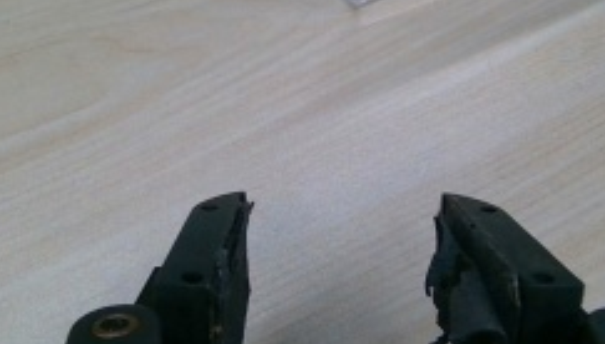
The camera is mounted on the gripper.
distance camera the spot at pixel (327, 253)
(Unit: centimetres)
~13.5 cm
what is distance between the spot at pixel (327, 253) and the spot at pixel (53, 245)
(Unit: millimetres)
~70 mm
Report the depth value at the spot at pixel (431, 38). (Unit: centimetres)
~17.0 cm
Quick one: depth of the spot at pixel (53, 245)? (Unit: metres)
~0.137 m
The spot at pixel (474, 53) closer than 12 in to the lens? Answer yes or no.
yes
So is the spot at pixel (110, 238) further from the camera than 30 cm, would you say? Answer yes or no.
no
